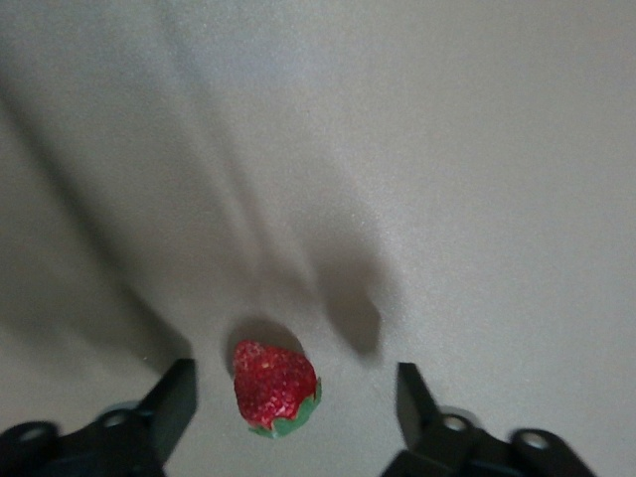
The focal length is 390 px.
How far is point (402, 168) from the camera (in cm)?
14.4
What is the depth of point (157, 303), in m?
0.142
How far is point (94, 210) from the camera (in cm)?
13.0
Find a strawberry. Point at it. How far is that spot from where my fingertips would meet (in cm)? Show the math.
Where the fingertips would meet: pixel (296, 388), depth ≈ 16.4 cm
Strawberry: pixel (276, 387), depth ≈ 13.3 cm
Forward = object depth - fingertip depth = 13.3 - 16.4 = -3.1 cm
Right of the fingertips ≈ -0.5 cm
Down from the fingertips ≈ -1.2 cm
Distance = √(forward² + right² + down²) = √((-3.1)² + (-0.5)² + (-1.2)²) = 3.4 cm
